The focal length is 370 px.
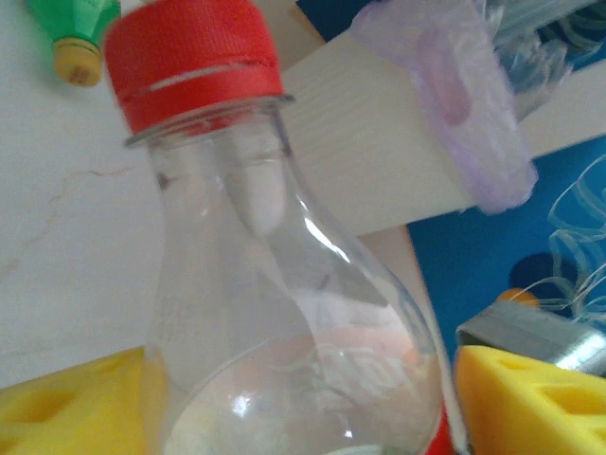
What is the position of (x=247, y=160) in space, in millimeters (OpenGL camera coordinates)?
(-12, 14, -78)

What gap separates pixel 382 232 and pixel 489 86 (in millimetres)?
421

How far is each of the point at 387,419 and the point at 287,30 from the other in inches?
22.23

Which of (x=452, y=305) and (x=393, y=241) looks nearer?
(x=452, y=305)

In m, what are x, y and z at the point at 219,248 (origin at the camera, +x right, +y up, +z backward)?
(-0.018, -0.005, -0.080)

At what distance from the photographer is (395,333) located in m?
0.084

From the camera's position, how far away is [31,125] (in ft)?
0.838

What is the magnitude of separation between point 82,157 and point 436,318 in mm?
588

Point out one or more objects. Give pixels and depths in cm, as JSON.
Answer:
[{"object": "green bottle", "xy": [70, 28], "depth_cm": 26.2}]

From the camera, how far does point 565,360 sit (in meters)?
0.109

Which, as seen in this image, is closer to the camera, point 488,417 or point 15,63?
point 488,417

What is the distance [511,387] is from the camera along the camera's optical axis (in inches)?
2.71

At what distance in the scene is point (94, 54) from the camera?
0.266 meters

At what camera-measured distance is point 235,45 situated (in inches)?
2.80

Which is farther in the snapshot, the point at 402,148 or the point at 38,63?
the point at 402,148

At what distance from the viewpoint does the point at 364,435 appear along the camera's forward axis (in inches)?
3.01

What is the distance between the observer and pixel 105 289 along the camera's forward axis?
0.870ft

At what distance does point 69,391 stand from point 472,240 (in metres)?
0.660
